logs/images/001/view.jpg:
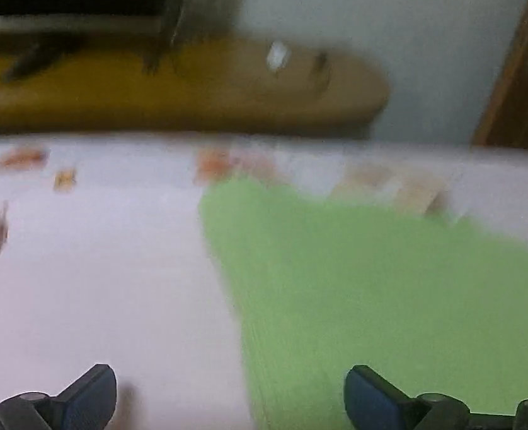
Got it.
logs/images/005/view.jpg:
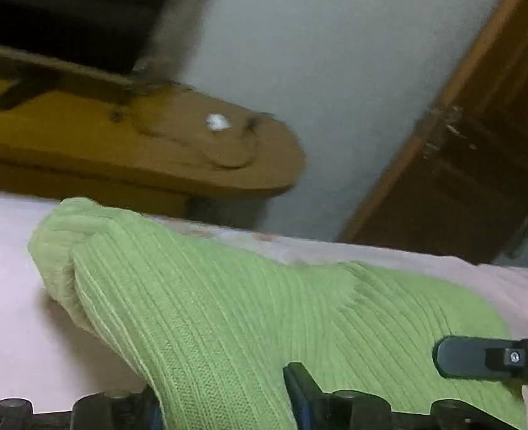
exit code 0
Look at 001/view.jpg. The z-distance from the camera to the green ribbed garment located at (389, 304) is 224mm.
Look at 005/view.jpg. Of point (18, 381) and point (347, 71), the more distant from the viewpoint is point (347, 71).
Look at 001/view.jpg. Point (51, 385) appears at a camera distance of 154mm.
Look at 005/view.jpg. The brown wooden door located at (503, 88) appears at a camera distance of 1380mm.
